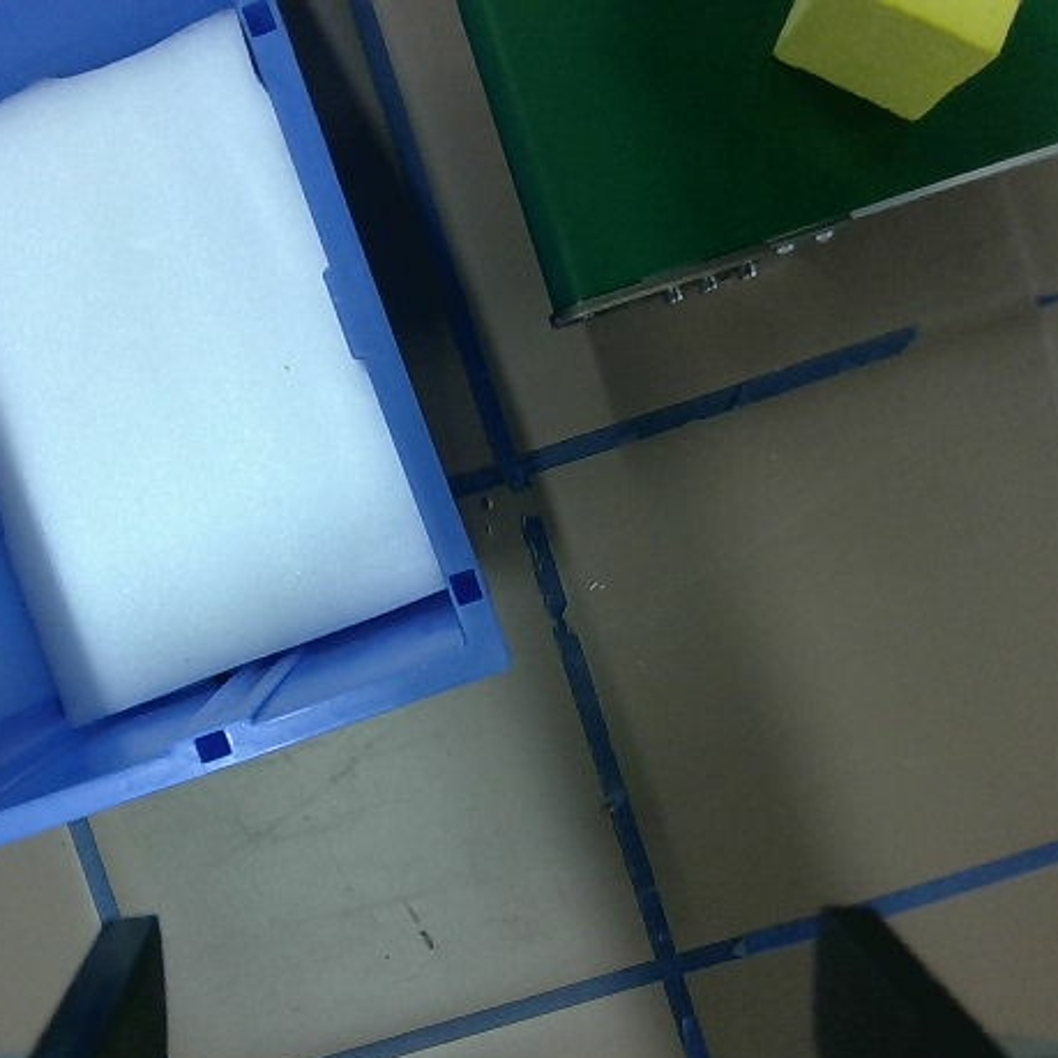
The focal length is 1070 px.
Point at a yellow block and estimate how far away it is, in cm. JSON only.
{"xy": [895, 51], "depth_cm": 35.2}
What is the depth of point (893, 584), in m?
0.46
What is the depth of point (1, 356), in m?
0.44
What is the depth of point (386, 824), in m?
0.48
